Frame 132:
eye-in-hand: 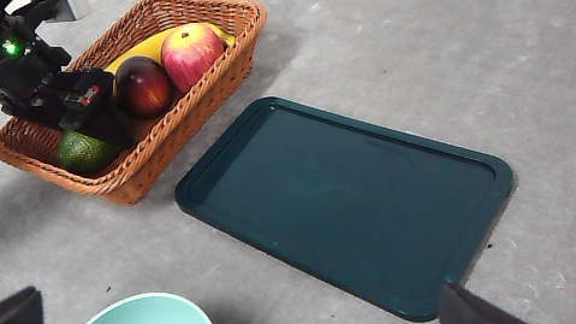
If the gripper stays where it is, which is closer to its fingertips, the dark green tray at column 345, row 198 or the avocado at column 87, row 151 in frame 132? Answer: The dark green tray
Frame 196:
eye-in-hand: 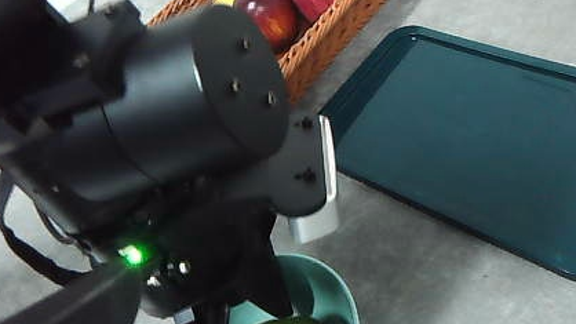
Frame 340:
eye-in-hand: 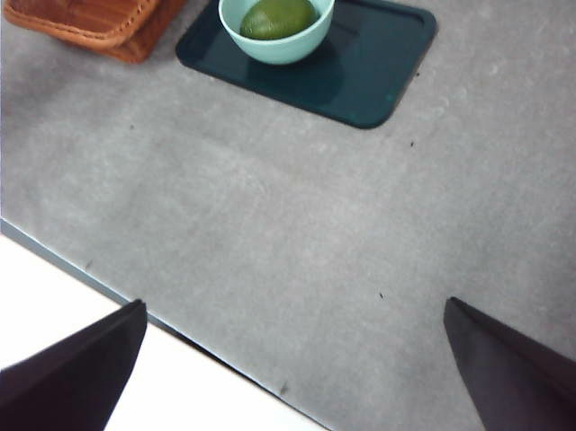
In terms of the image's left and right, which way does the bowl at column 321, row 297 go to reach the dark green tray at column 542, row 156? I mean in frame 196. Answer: Right
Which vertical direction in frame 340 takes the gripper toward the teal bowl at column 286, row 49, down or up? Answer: Up
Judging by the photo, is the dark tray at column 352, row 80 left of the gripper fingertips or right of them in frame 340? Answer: Right
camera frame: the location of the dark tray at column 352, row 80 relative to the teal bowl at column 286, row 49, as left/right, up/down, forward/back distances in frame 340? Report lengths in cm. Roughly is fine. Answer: 7 cm right, 2 cm down, 3 cm forward
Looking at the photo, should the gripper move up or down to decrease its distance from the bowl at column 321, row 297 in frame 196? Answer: Down
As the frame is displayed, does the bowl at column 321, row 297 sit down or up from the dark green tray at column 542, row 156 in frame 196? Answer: Down
